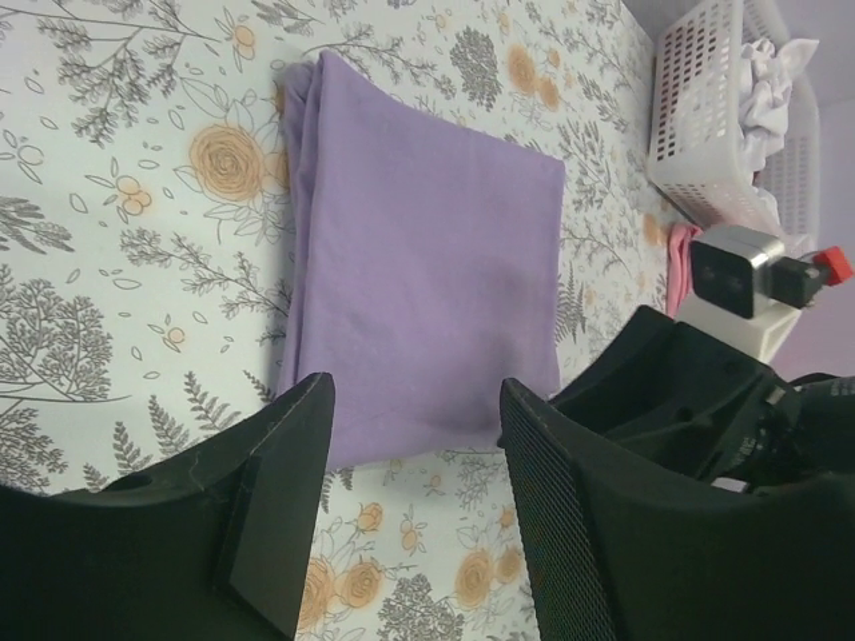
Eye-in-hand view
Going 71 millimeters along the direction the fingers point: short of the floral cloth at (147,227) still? Yes.
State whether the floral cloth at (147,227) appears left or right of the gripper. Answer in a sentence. It's left for the floral cloth at (147,227).
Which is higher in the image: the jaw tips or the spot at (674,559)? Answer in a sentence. In the image, the jaw tips appear higher than the spot at (674,559).
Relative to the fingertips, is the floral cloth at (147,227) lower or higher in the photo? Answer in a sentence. In the photo, the floral cloth at (147,227) appears higher than the fingertips.
